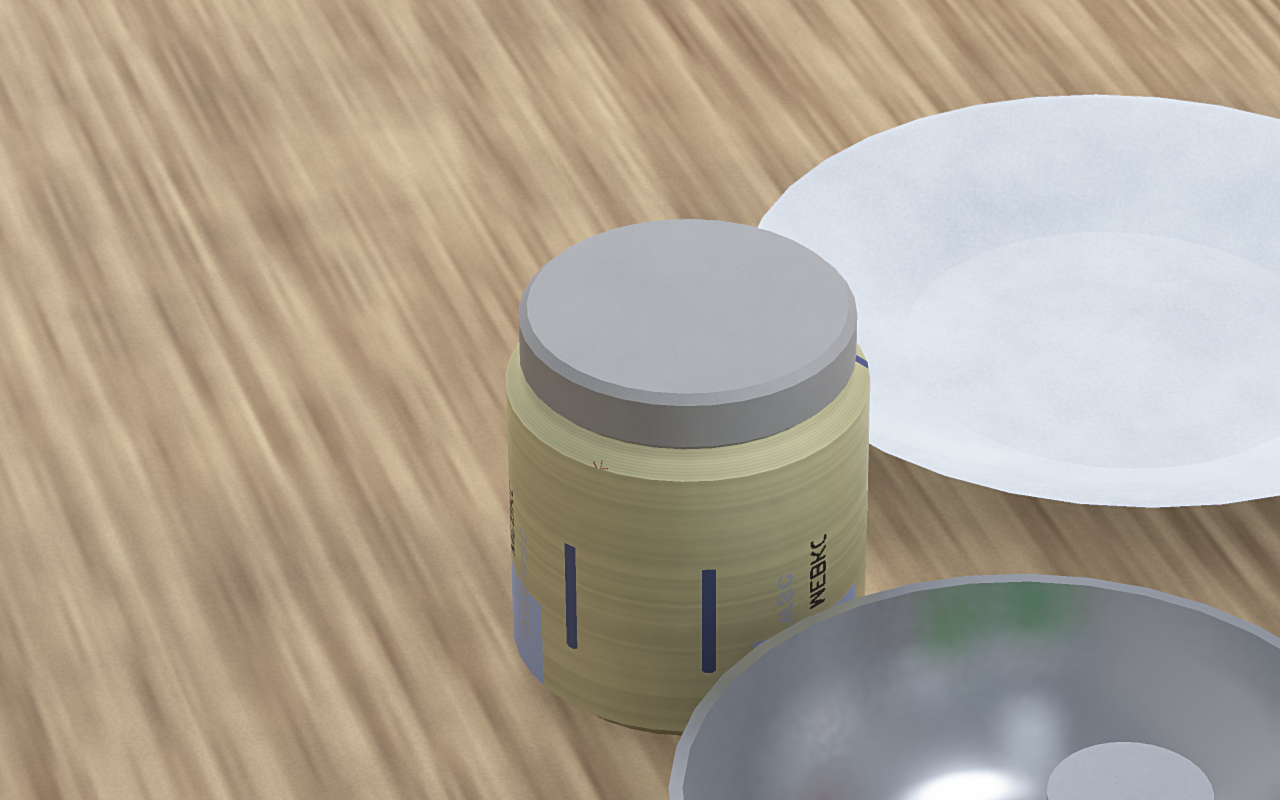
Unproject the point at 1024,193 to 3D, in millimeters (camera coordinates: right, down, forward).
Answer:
(105, -56, 1218)

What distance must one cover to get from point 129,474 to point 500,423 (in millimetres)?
96

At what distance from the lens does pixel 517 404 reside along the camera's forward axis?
1.013 meters

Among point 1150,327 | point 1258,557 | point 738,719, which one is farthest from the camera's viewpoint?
point 1150,327

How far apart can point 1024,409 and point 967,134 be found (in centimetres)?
11.3

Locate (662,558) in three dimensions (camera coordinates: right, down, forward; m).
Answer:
(0.005, 0.036, 1.002)

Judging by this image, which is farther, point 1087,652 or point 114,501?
point 114,501

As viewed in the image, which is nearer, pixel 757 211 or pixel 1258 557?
pixel 1258 557

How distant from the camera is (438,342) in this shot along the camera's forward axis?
3.859ft

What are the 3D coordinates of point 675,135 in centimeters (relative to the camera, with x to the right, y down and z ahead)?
(1.0, -7.5, 126.4)

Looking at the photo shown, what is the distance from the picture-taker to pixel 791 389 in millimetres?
989

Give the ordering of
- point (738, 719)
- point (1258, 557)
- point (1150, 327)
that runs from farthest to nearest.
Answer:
point (1150, 327), point (1258, 557), point (738, 719)

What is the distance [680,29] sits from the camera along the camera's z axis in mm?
1315

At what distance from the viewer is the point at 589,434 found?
39.25 inches

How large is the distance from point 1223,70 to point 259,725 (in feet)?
1.307

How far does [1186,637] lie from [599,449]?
0.139 meters

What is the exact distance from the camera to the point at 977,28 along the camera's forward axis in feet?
4.310

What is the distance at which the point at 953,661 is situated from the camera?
3.320ft

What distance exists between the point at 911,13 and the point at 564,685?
35.2 cm

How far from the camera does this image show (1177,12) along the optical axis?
1321mm

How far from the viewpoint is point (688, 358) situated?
994 millimetres

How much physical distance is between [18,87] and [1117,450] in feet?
1.173

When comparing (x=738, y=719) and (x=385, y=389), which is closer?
(x=738, y=719)
